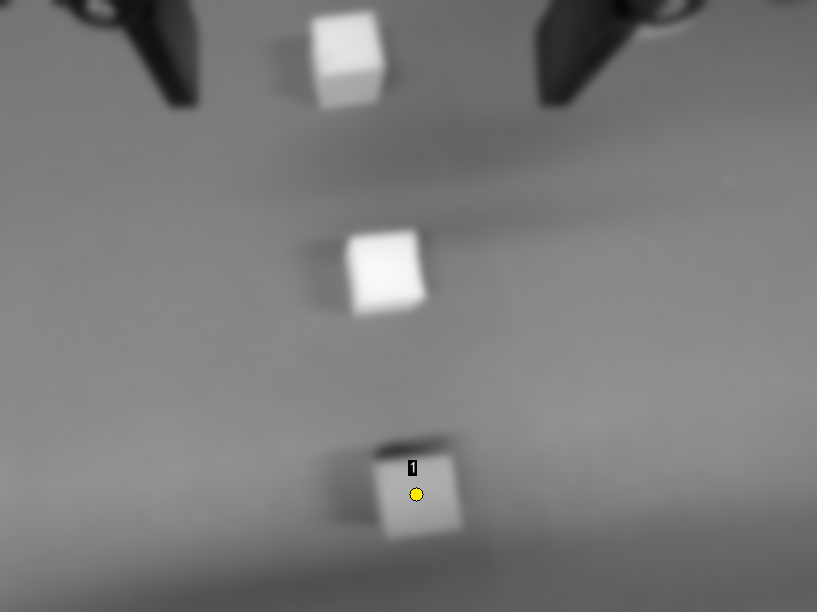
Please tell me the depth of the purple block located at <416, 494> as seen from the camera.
46.5 cm.
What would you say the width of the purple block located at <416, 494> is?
6.5 cm.
